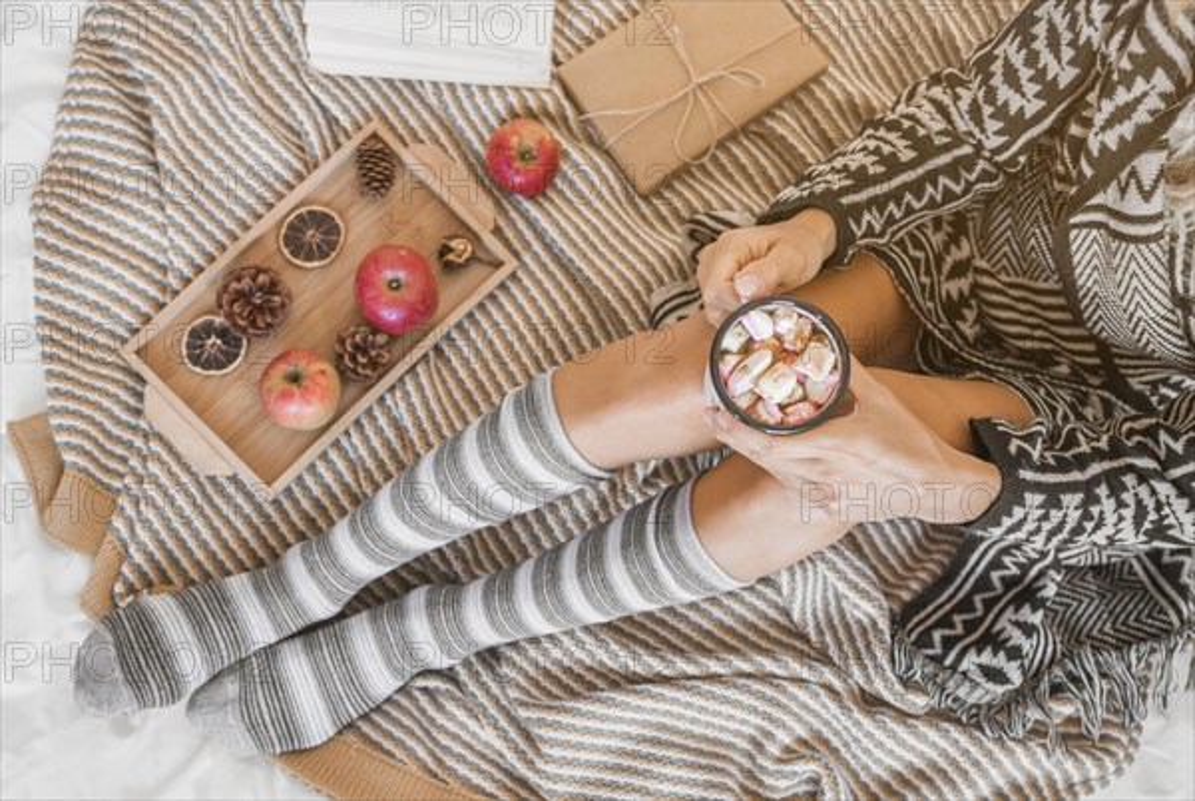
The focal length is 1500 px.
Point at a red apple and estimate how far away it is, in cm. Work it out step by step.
Pixel: (397, 289)
Edge pixels: (375, 248), (415, 325)
Apparent size = sqrt((415 - 375)**2 + (325 - 248)**2) = 87 px
Actual size ~ 7.6 cm
Depth = focal length * actual size / apparent size = 1500 * 7.6 / 87 = 131.0 cm
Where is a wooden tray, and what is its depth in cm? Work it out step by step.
Pixel: (317, 311)
Edge pixels: (170, 439), (469, 172)
Apparent size = sqrt((469 - 170)**2 + (439 - 172)**2) = 401 px
Actual size ~ 35.7 cm
Depth = focal length * actual size / apparent size = 1500 * 35.7 / 401 = 133.5 cm
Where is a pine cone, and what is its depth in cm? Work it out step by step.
Pixel: (253, 301)
Edge pixels: (216, 295), (289, 305)
Apparent size = sqrt((289 - 216)**2 + (305 - 295)**2) = 74 px
Actual size ~ 6.4 cm
Depth = focal length * actual size / apparent size = 1500 * 6.4 / 74 = 129.7 cm
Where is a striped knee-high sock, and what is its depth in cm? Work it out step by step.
Pixel: (455, 626)
Edge pixels: (196, 722), (698, 538)
Apparent size = sqrt((698 - 196)**2 + (722 - 538)**2) = 535 px
Actual size ~ 45.5 cm
Depth = focal length * actual size / apparent size = 1500 * 45.5 / 535 = 127.6 cm
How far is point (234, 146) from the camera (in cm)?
136.9
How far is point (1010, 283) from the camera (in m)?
1.225
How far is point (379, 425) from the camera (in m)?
1.354
